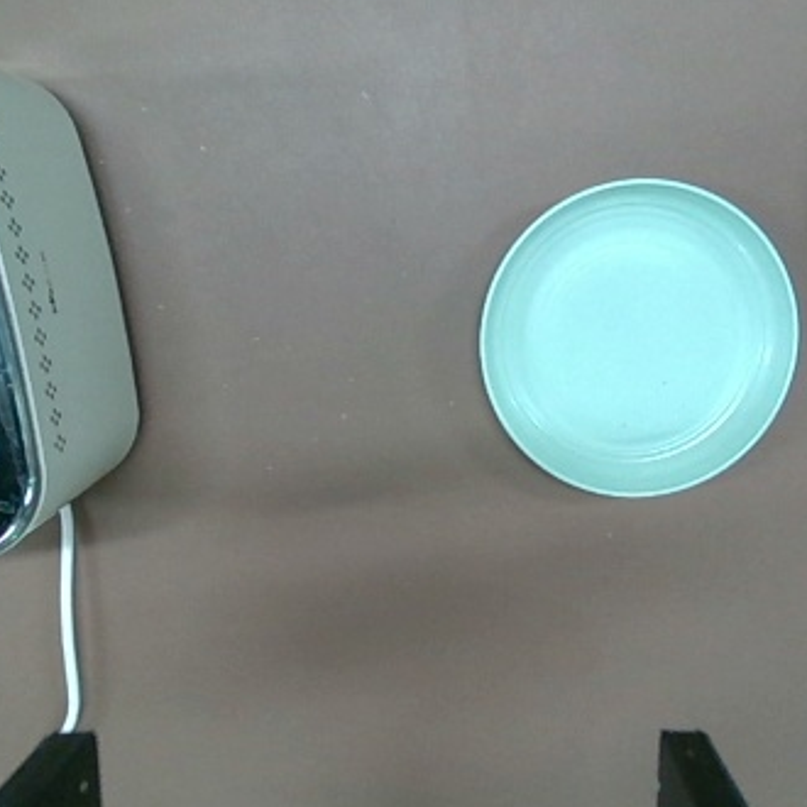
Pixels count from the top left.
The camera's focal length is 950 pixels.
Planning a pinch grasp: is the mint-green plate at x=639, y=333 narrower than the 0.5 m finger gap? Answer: yes
